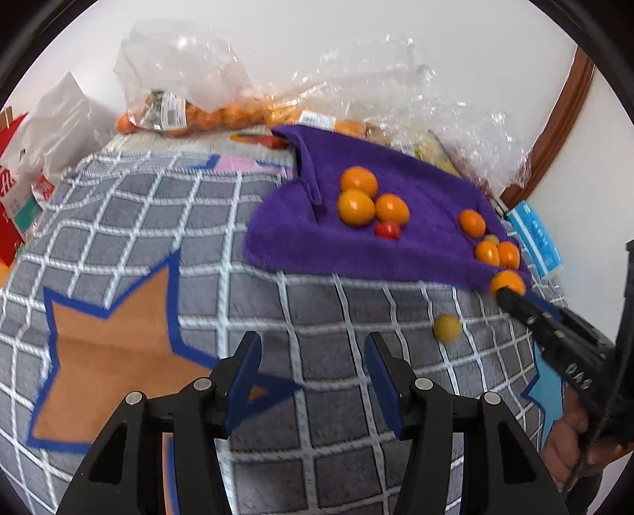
Query: How far back from the lens is pixel (x=398, y=231)? A rough figure will do.
Result: Roughly 211 millimetres.
Query: How far back from the lens is the small yellow fruit seen at (x=447, y=328)? A rough figure will do.
Result: Roughly 170 millimetres.
Query: How far back from the lens is pixel (x=239, y=109)? A rough figure will do.
Result: Roughly 293 millimetres.
Query: How far back from the lens is pixel (x=448, y=260)? A rough figure will do.
Result: Roughly 191 millimetres.
